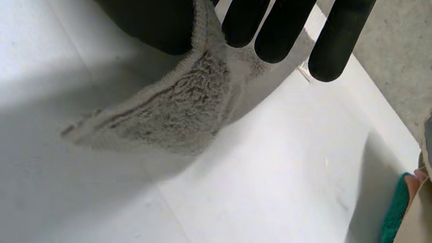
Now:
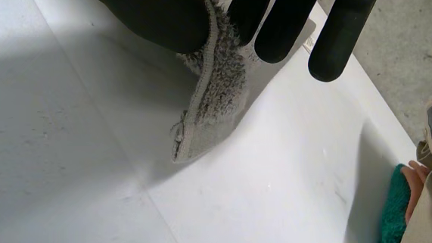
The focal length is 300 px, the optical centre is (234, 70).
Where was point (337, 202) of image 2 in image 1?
[339, 209]
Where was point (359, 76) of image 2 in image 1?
[367, 86]
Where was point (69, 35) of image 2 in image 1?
[98, 68]
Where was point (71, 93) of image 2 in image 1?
[101, 117]
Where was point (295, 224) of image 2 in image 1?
[296, 228]
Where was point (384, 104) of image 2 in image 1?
[393, 113]
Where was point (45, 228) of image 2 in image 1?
[85, 226]
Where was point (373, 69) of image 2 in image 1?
[381, 78]
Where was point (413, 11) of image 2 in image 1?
[418, 22]
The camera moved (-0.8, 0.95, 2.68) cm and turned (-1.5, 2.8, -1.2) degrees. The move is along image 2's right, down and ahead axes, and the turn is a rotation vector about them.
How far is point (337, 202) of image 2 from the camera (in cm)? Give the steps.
Match in image 1: (339, 209)
Lens distortion: small
Without the rotation = (339, 209) rotated by (1.5, -2.8, 1.2) degrees = (319, 199)
Disparity in x = 319 - 337 = -18 px
Pixels from centre = 319 - 234 = 85 px
Depth = (focal length * move right - pixels from centre * move ahead) / disparity = (300 * (-0.8) - 85 * 2.68) / (-18) = (-240 - 227.8) / (-18) = -467.8 / (-18) = 26.0 cm
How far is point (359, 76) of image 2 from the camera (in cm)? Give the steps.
Match in image 1: (367, 86)
Lens distortion: small
Without the rotation = (367, 86) rotated by (1.5, -2.8, 1.2) degrees = (349, 80)
Disparity in x = 349 - 359 = -10 px
Pixels from centre = 349 - 234 = 115 px
Depth = (focal length * move right - pixels from centre * move ahead) / disparity = (300 * (-0.8) - 115 * 2.68) / (-10) = (-240 - 308.2) / (-10) = -548.2 / (-10) = 54.8 cm
